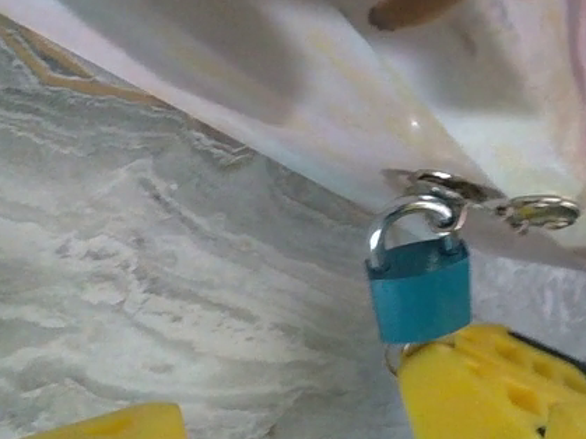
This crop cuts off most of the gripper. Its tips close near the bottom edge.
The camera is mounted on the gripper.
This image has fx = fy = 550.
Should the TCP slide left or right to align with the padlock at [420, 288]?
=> right
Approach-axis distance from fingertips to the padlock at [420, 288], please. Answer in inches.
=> 1.6
